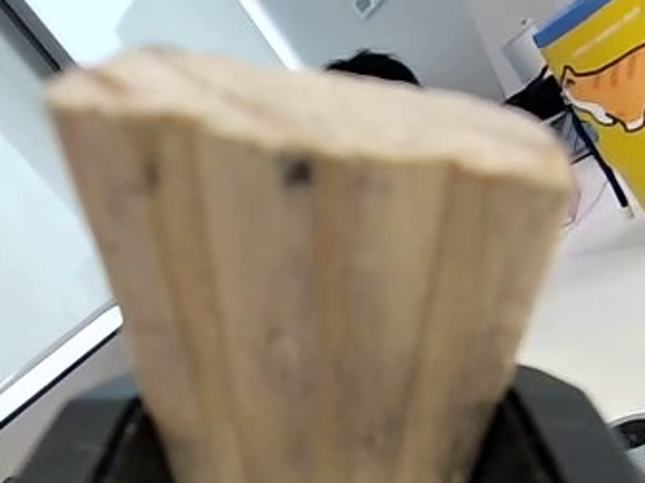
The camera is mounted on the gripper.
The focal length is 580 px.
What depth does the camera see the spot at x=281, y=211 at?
5.9 cm
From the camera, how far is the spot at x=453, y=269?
6.3 cm
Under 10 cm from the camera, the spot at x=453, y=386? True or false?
true
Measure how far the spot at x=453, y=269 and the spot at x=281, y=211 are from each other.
1.9 cm
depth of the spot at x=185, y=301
6.3 cm
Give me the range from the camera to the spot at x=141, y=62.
6.6 cm
